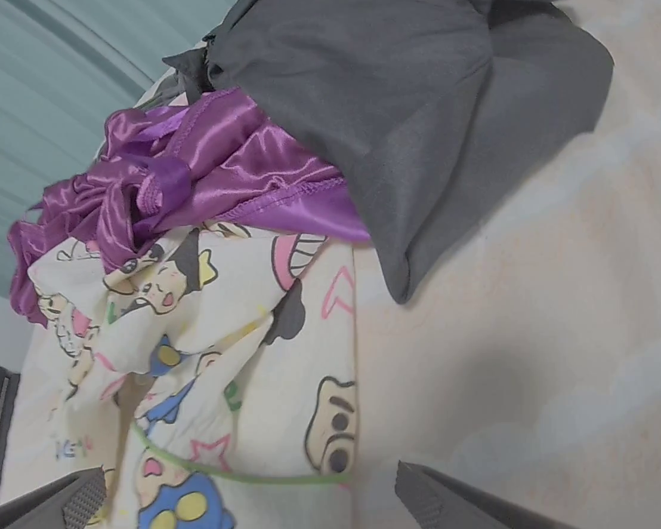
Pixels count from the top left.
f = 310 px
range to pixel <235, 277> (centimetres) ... 12.4
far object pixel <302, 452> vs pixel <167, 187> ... pixel <167, 187>
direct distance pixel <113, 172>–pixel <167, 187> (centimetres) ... 6.2
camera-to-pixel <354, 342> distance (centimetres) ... 11.4
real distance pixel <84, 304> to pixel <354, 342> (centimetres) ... 13.7
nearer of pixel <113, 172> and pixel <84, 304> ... pixel <84, 304>
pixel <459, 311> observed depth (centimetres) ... 10.8
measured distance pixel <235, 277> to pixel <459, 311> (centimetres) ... 8.7
